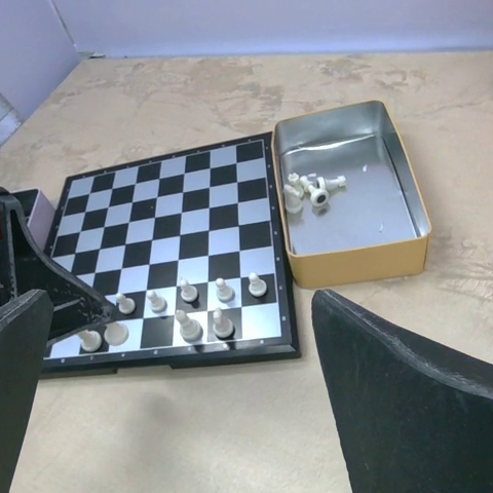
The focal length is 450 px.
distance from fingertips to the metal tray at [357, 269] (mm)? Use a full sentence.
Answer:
The gap between the jaw tips and the metal tray at [357, 269] is about 272 mm.
